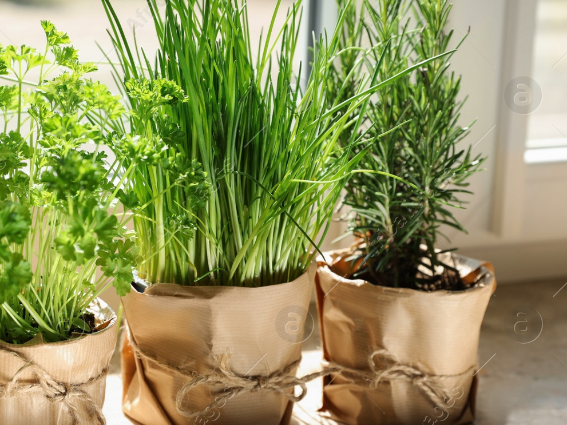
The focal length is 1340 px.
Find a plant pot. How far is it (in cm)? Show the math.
Location: (215, 359)
Edges: (123, 379), (303, 339)
Size in the image = sqrt((303 - 123)^2 + (379 - 339)^2) = 184 px
True size ≈ 11.5 cm
Depth = focal length * true size / size in the image = 1340 * 11.5 / 184 = 83.8 cm
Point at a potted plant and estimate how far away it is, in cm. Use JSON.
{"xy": [226, 202], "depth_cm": 83.5}
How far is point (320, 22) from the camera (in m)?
1.08
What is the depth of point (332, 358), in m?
0.90
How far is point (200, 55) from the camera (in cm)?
80.8
